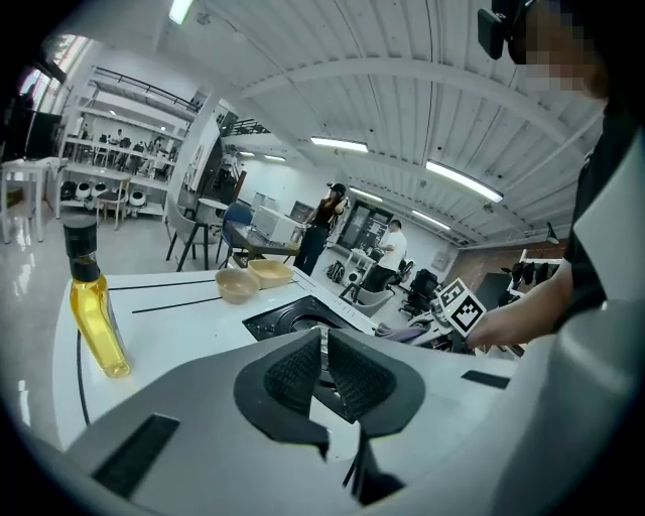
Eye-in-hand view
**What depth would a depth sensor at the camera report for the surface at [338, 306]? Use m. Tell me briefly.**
About 0.41 meters from the camera.

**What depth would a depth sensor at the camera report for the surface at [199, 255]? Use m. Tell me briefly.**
About 1.77 meters from the camera.

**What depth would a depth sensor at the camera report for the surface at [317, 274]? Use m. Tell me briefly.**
About 3.28 meters from the camera.

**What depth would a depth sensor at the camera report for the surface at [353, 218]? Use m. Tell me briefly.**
About 5.28 meters from the camera.

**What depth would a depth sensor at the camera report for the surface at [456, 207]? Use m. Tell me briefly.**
About 3.28 meters from the camera.

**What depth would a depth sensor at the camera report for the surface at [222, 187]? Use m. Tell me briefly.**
About 2.64 meters from the camera.

